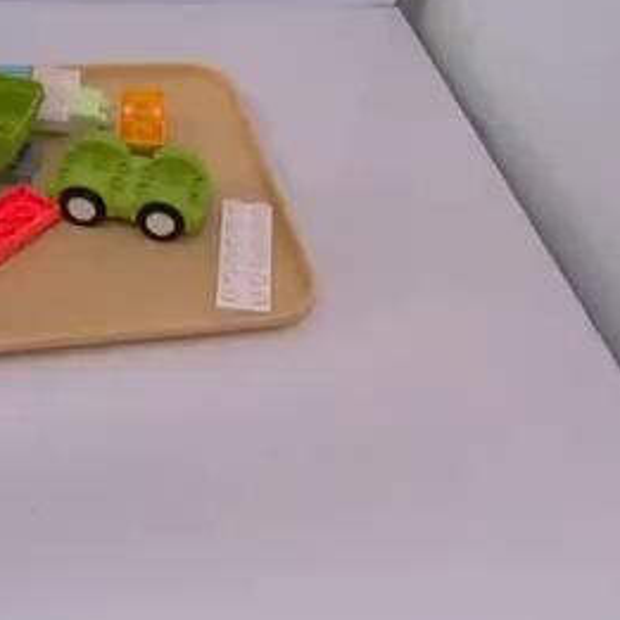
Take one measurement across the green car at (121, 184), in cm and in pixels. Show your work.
True span ≈ 9.3 cm
Edges: (56, 171), (207, 202)
Span in the image = √((207 - 56)² + (202 - 171)²) = 154 px
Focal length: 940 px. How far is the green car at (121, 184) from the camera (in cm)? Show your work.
Distance = focal length × true span / span in the image = 940 × 9.3 / 154 = 56.8 cm
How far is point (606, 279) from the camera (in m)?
0.618
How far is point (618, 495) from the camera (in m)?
0.502
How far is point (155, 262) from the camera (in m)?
0.560
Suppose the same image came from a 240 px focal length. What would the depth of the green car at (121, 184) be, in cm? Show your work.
Distance = focal length × true span / span in the image = 240 × 9.3 / 154 = 14.5 cm
